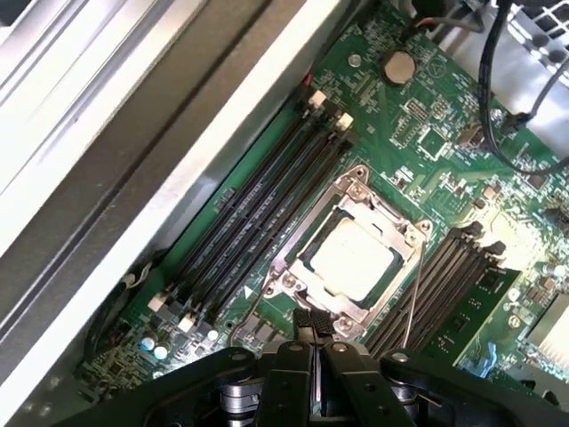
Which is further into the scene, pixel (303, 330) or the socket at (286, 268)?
the socket at (286, 268)
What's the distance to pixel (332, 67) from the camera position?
216 millimetres
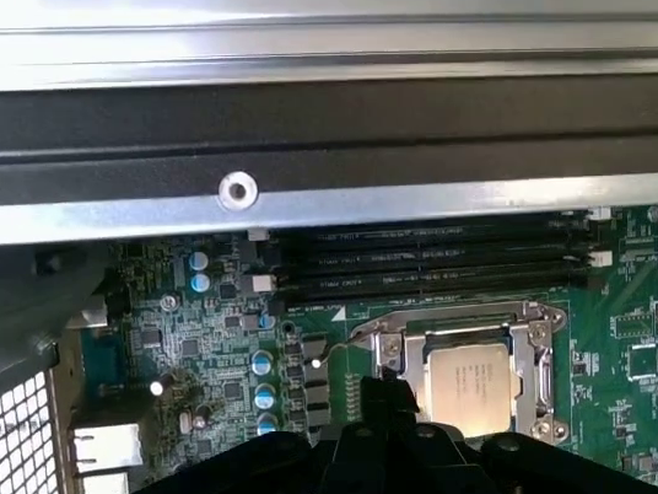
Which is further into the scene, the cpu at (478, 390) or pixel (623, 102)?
the cpu at (478, 390)
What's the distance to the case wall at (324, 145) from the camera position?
63 millimetres
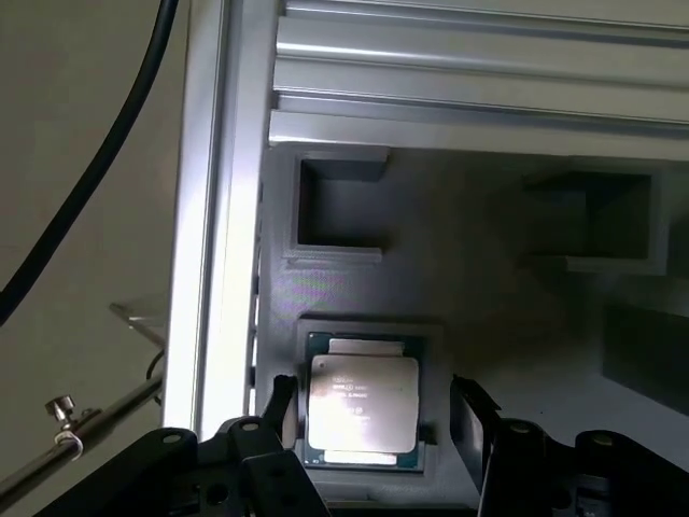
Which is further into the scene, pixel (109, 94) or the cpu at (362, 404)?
pixel (109, 94)
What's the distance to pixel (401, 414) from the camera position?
164 millimetres
